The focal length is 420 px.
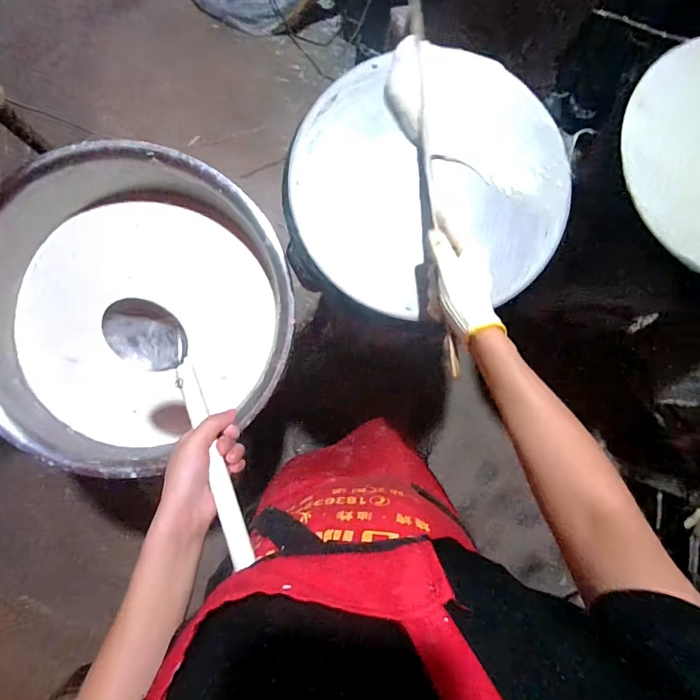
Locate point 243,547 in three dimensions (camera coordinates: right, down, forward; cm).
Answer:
(-9.9, 18.3, 38.8)

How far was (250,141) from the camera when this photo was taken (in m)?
1.44

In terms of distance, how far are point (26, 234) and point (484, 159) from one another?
0.73 m

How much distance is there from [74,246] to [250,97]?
971 mm

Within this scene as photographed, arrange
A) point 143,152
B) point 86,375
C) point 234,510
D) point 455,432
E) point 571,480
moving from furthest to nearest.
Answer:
point 455,432 > point 86,375 > point 143,152 > point 234,510 > point 571,480

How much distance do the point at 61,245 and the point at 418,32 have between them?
665 millimetres

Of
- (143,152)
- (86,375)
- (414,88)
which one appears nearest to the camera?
(414,88)

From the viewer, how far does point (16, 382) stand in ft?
2.28

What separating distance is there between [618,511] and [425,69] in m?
0.57

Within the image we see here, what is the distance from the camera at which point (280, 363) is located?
26.60 inches

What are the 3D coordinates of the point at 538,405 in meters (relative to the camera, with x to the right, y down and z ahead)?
(0.174, 0.051, 0.387)

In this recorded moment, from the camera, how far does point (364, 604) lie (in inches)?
9.57

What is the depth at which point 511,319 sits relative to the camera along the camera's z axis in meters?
1.30

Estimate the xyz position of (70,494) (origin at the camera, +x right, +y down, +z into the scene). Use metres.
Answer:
(-0.807, 0.417, 1.208)

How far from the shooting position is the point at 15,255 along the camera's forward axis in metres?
0.69

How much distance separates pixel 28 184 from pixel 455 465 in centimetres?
124.4

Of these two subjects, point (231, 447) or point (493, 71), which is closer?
point (231, 447)

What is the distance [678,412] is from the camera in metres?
1.00

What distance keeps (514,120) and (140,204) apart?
63.0 centimetres

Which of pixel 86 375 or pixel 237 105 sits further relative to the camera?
pixel 237 105

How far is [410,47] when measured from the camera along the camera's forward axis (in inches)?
22.00

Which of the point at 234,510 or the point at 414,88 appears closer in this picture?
the point at 234,510

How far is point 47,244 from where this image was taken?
2.376 feet
